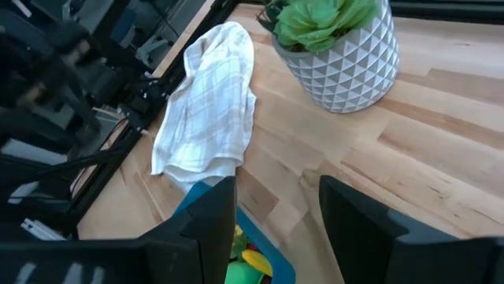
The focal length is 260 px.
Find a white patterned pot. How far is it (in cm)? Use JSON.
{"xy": [345, 74], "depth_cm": 28.4}
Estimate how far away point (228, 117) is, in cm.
44.6
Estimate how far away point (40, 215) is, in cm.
61.2
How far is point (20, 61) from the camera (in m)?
0.269
